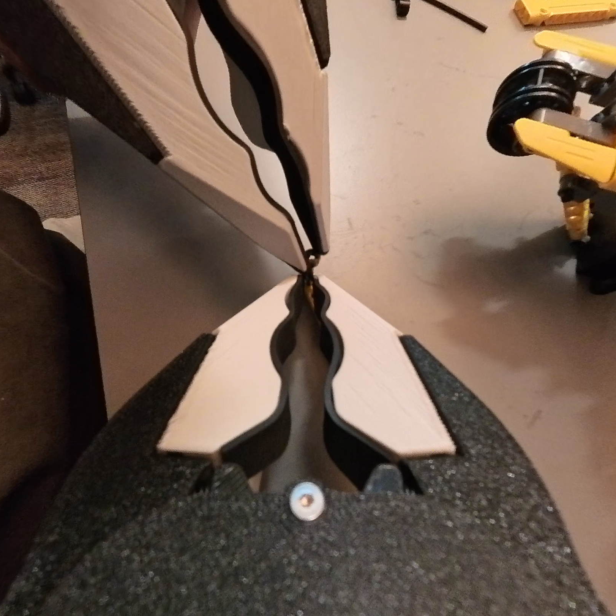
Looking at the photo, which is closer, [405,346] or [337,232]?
[405,346]

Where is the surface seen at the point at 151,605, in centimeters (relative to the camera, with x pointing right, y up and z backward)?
(-2.1, -4.0, -4.2)

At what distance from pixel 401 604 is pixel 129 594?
0.122 ft

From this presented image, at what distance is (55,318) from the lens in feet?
0.49

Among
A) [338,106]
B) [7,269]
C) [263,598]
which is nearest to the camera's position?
[263,598]

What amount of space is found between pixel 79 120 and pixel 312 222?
173mm

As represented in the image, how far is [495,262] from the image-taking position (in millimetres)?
177

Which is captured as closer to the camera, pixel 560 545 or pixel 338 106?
pixel 560 545

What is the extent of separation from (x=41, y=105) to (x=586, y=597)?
1.61 m

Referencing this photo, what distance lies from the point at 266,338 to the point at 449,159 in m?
0.18

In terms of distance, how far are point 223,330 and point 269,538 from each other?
0.06 m

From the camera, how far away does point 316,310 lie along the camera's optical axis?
0.439 feet

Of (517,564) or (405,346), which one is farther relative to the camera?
(405,346)

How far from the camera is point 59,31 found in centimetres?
7.3

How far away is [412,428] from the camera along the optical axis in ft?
0.22

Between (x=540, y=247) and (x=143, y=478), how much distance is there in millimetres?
222

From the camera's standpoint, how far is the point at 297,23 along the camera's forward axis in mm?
94

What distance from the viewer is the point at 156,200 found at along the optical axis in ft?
0.57

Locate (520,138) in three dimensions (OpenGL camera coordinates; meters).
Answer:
(0.081, 0.065, -0.115)

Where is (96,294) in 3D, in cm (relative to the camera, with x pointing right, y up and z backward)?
(-10.7, 0.7, -15.8)

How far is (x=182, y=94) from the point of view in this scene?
0.286 ft

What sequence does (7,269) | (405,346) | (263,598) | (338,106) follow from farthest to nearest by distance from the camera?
(338,106), (7,269), (405,346), (263,598)

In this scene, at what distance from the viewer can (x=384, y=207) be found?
0.18 meters
